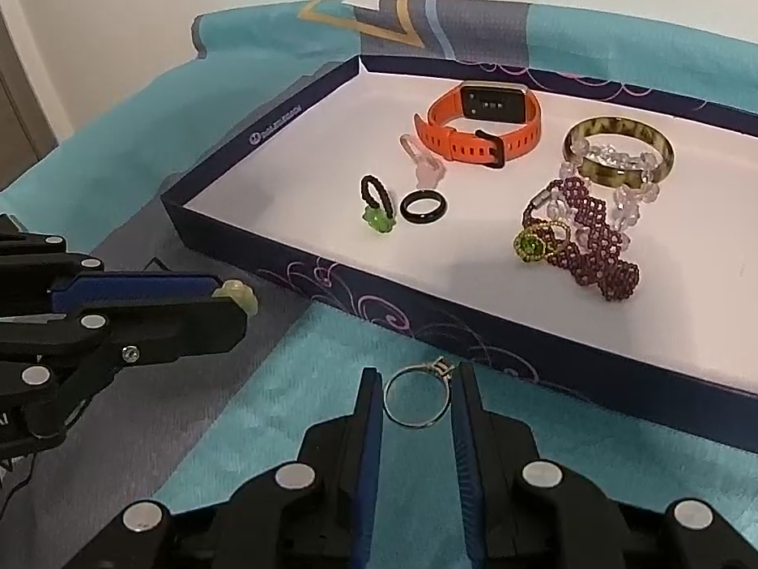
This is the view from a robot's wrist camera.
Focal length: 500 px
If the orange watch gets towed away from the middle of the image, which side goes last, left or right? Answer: left
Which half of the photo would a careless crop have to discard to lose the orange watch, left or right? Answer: right
